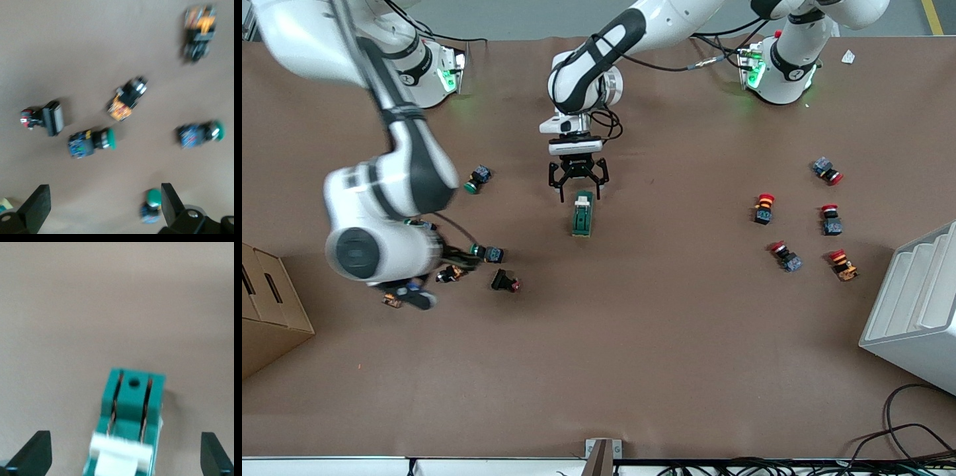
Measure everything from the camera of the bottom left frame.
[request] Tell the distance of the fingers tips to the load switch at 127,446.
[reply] 0.9 cm
